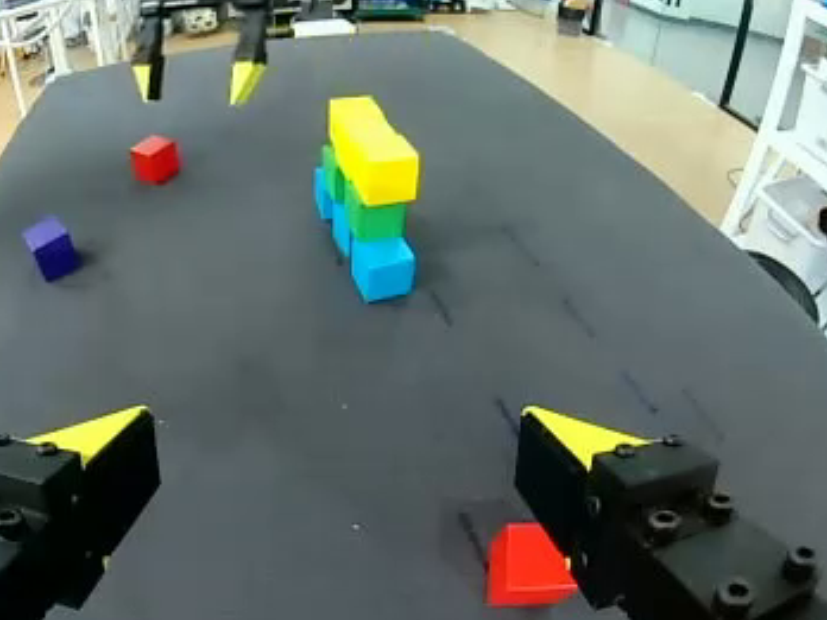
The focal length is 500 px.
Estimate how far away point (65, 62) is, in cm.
249.4
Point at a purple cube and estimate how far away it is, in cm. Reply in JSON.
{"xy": [46, 238], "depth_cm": 30.4}
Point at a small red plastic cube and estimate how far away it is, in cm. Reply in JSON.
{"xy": [526, 566], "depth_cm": 15.3}
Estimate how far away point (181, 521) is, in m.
0.192
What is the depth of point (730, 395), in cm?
23.9
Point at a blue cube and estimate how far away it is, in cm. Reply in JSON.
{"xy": [379, 262], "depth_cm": 29.6}
